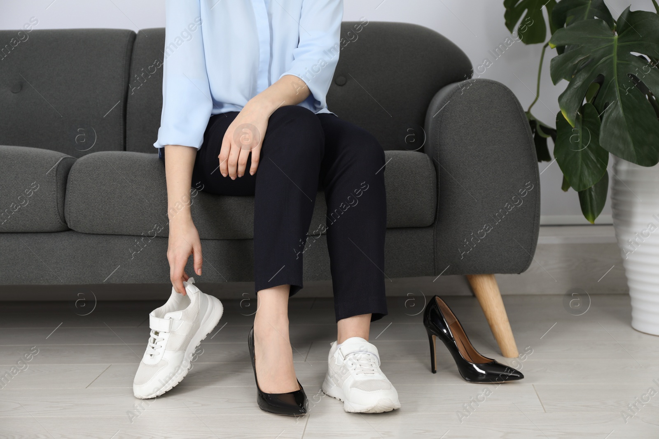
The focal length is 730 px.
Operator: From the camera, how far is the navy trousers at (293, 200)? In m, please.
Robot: 1.207 m.
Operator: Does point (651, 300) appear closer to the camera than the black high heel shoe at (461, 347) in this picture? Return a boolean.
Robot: False
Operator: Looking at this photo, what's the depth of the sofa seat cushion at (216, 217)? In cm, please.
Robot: 144.6 cm.
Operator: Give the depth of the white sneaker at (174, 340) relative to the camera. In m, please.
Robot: 1.290 m.
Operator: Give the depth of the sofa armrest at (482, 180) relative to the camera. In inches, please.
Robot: 57.9 in.
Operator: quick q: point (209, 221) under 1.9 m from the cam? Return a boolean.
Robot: True
